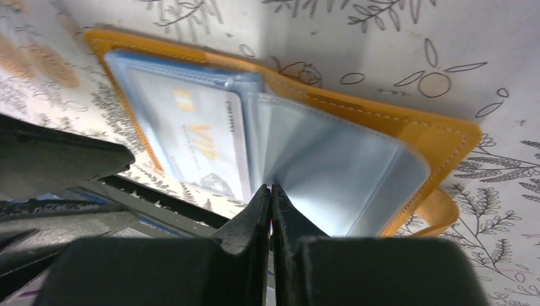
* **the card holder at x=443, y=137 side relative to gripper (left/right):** Right
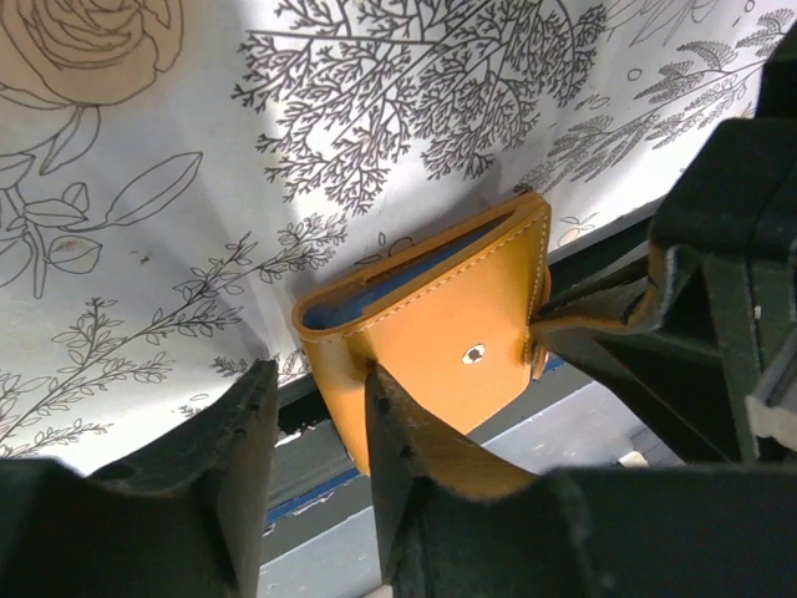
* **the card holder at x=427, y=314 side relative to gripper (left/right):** Right
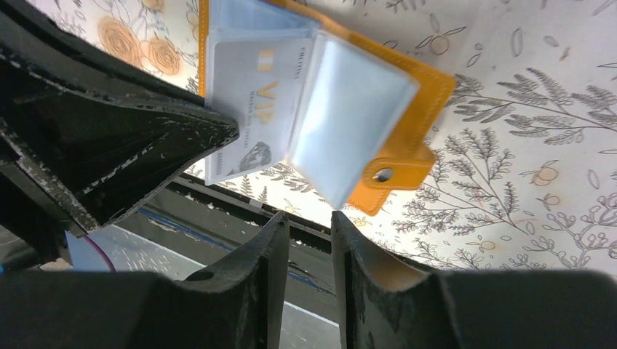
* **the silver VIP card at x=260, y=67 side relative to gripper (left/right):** Left
